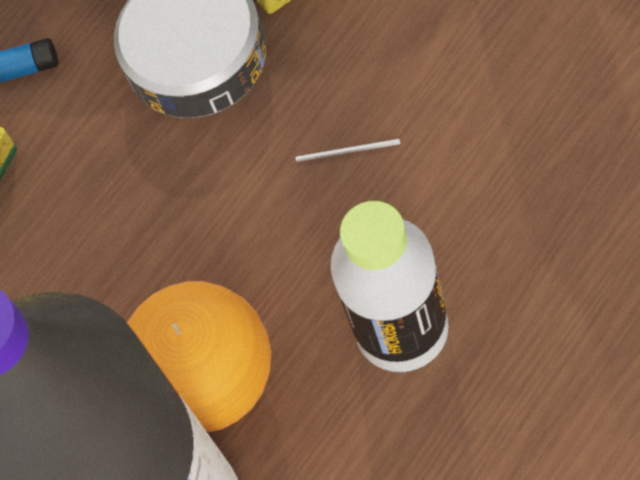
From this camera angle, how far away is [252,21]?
94.1 centimetres

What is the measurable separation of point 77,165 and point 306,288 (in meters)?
0.16

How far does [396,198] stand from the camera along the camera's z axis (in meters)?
0.92

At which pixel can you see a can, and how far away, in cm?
(190,53), 93.7 cm

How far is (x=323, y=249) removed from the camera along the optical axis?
913mm

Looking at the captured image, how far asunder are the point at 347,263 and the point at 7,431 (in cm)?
23.1

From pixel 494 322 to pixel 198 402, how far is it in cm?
16.8

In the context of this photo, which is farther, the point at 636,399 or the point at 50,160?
the point at 50,160

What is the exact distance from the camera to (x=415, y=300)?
80.0cm

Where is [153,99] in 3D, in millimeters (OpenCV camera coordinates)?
(-95, -81, 946)

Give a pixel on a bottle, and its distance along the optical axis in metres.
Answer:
(389, 288), 0.788 metres

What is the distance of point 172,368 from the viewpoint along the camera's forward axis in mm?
822

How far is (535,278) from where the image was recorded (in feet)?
2.91

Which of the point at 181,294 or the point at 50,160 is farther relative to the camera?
the point at 50,160

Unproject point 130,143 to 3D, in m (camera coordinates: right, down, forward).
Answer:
(-0.110, -0.056, 0.960)

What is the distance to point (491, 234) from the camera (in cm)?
90.1

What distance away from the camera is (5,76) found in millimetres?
979

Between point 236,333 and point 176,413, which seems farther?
point 236,333

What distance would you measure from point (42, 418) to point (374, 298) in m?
0.23
